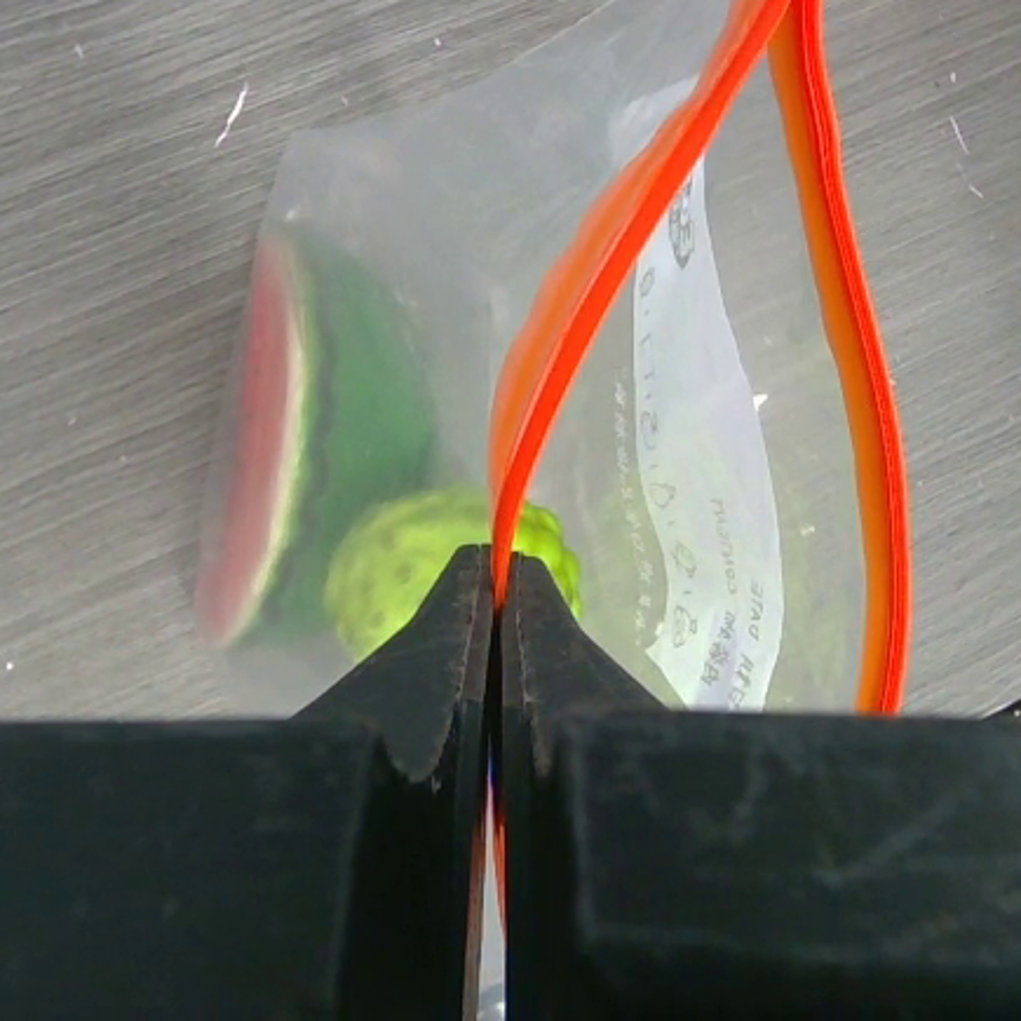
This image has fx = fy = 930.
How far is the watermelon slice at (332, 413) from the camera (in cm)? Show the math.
True size ≈ 14.8 cm
Edge pixels: (294, 637), (358, 265)
Size in pixels = √((358 − 294)² + (637 − 265)²) = 377 px
Depth = focal length × true size ÷ size in pixels = 930 × 14.8 ÷ 377 = 36.5 cm
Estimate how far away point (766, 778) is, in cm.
3.4
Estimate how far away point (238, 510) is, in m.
0.355
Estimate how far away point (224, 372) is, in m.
0.348
